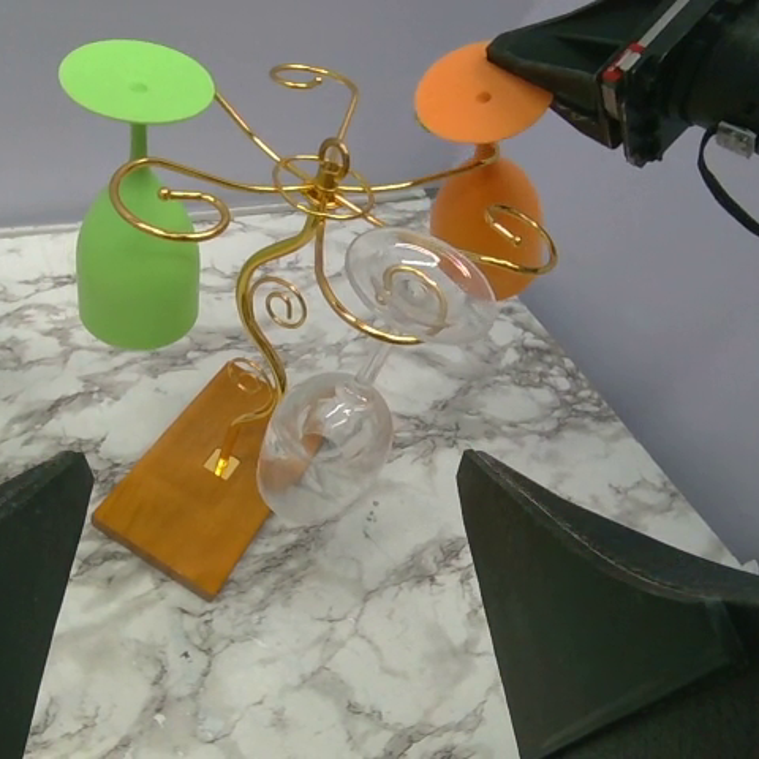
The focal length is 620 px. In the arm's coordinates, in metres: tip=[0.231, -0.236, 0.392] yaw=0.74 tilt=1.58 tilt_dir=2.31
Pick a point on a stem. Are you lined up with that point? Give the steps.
Stem: at (141, 133)
Going straight down, the gripper lands at: (146, 754)
Error right in the image ≈ -0.064 m
Error up in the image ≈ 0.226 m
Image right, in the arm's axes = (cos(yaw), sin(yaw)) = (cos(0.74), sin(0.74)) = (0.738, 0.674)
Image up, in the arm's axes = (-sin(yaw), cos(yaw)) = (-0.674, 0.738)
Move = error right × image right + error up × image up = -0.064 × (0.738, 0.674) + 0.226 × (-0.674, 0.738) = (-0.200, 0.124) m
Target = tip + move = (0.231, -0.236) + (-0.200, 0.124) = (0.031, -0.112) m
Distance to move = √((-0.200)² + 0.124²) = 0.235 m
Lined up (within 0.02 m)? 0.235 ≥ 0.02, so no
